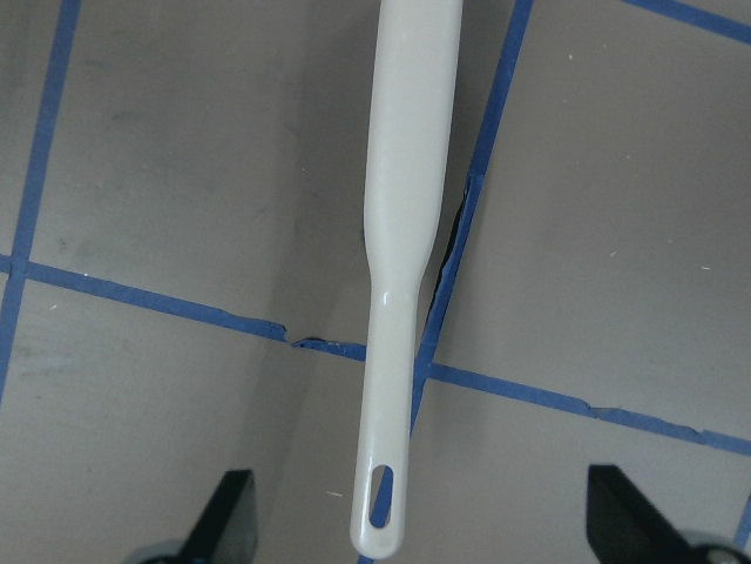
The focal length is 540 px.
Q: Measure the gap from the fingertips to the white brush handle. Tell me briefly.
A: Roughly 19.8 cm.
